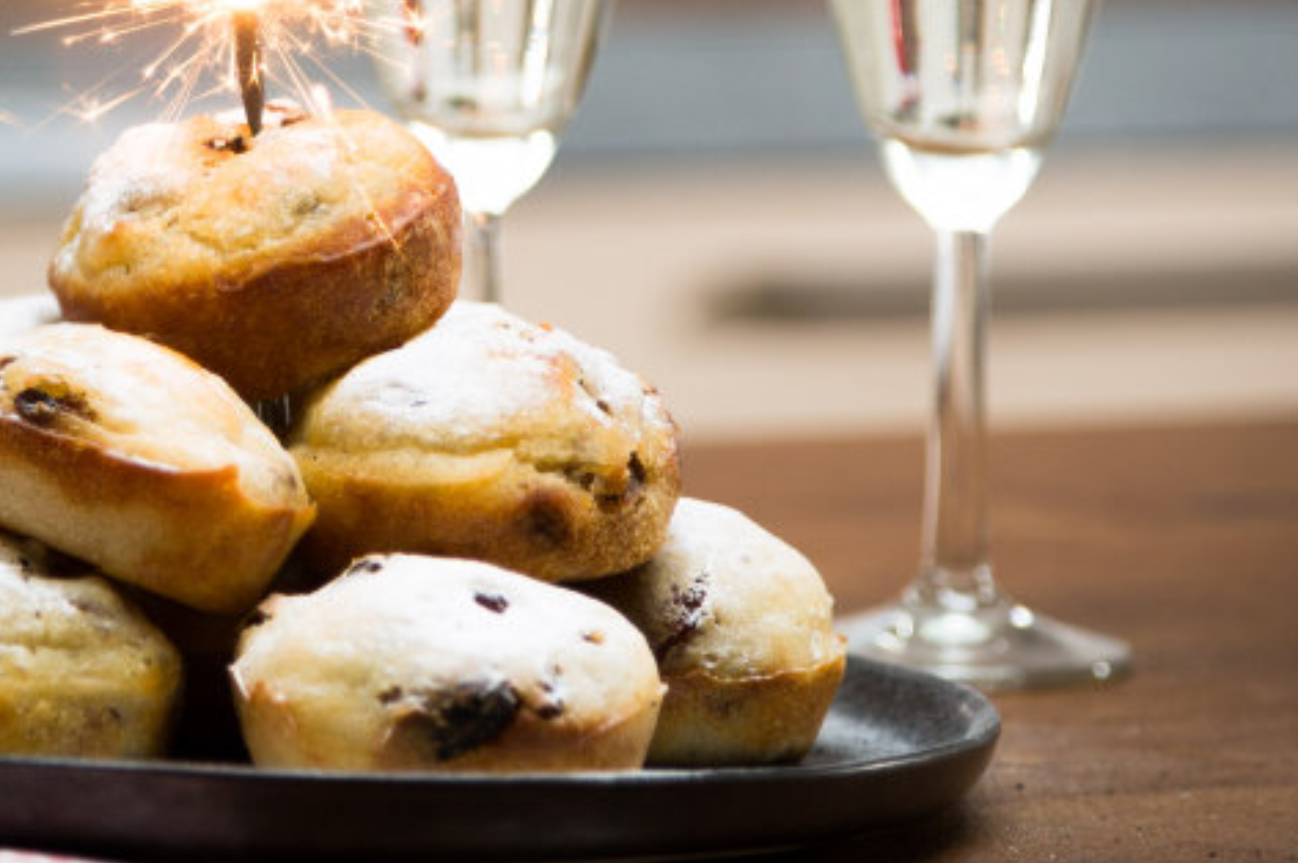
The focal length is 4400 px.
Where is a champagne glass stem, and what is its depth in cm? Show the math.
Position in the image: (958, 427)
Opposite edges: (952, 600), (963, 229)
Span in pixels = √((963 - 952)² + (600 - 229)²) = 371 px
Actual span ≈ 7.6 cm
Depth = focal length · actual span / span in pixels = 4400 · 7.6 / 371 = 90.1 cm
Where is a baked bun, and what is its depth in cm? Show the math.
Position in the image: (444, 674)
Opposite edges: (237, 669), (661, 685)
Span in pixels = √((661 - 237)² + (685 - 669)²) = 424 px
Actual span ≈ 6.9 cm
Depth = focal length · actual span / span in pixels = 4400 · 6.9 / 424 = 71.6 cm
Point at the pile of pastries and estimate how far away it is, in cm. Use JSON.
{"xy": [243, 512], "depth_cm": 73.4}
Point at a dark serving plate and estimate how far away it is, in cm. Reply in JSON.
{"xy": [221, 809], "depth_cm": 70.9}
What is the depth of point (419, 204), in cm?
78.3
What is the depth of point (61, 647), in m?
0.73
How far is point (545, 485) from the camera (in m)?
0.75
